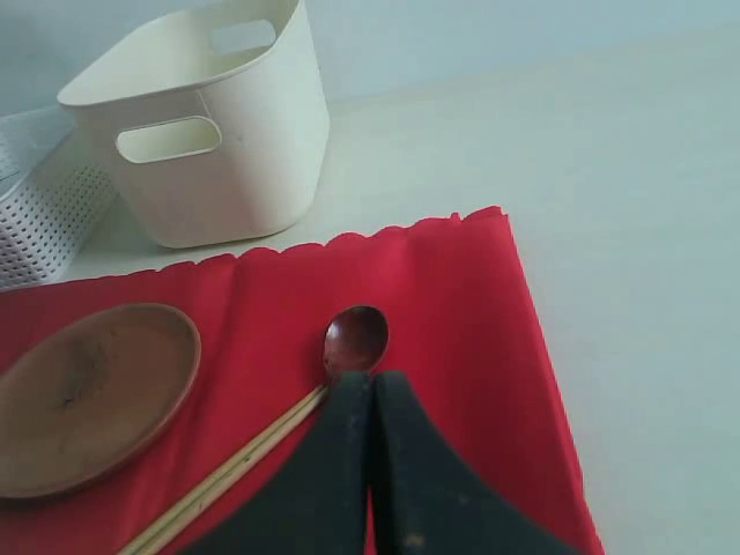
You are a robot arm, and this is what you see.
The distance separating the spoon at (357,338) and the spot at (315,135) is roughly 9.5 inches.
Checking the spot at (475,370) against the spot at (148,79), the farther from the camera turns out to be the spot at (148,79).
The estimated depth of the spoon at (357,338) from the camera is 14.0 inches.
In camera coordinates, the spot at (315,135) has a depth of 20.8 inches.
